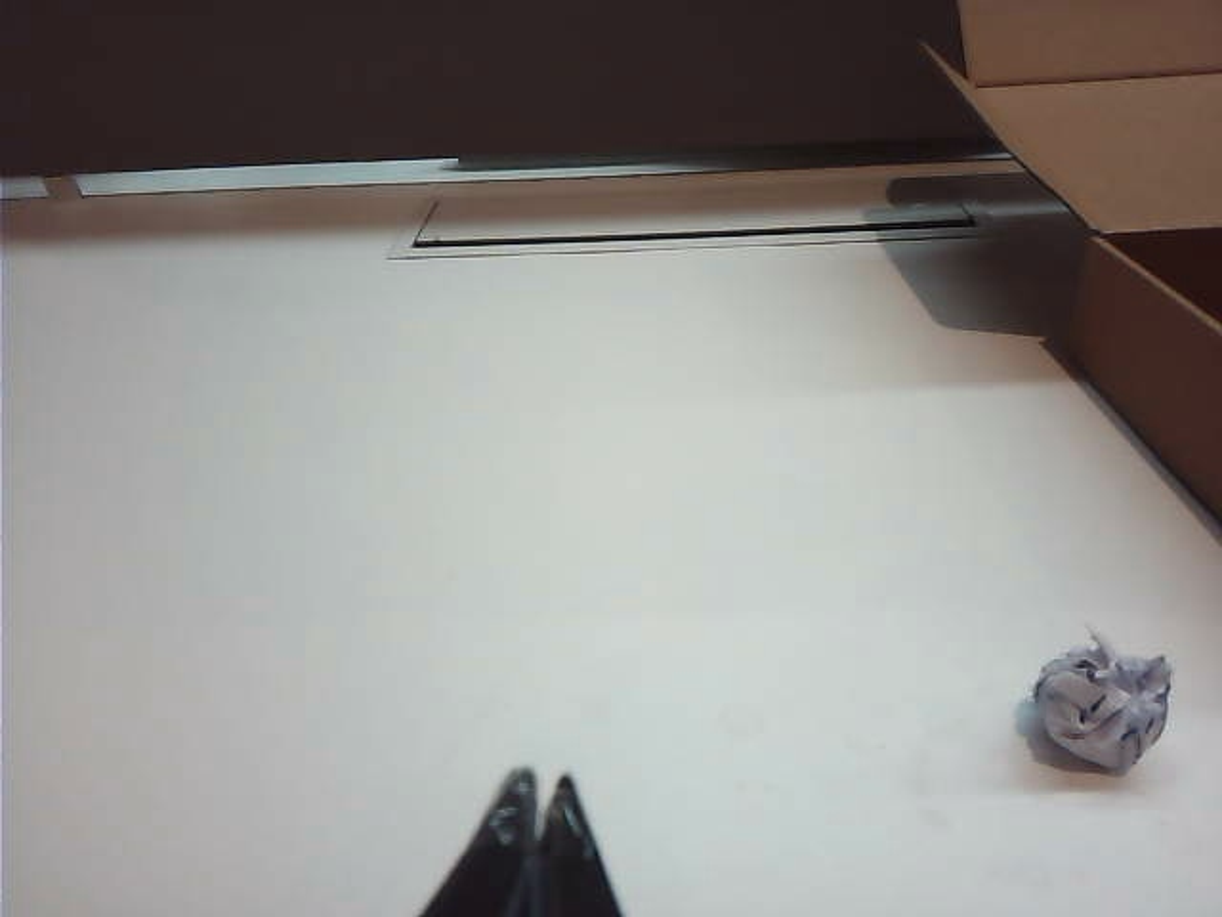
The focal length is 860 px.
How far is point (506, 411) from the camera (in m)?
0.411
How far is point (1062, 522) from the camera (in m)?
0.325
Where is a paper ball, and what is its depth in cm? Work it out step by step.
Location: (1102, 707)
Edges: (1078, 762), (1118, 653)
Apparent size = sqrt((1118 - 1078)**2 + (762 - 653)**2) = 116 px
Real size ~ 3.2 cm
Depth = focal length * real size / apparent size = 860 * 3.2 / 116 = 23.7 cm
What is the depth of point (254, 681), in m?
0.283
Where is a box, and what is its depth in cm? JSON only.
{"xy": [1146, 363], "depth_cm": 35.8}
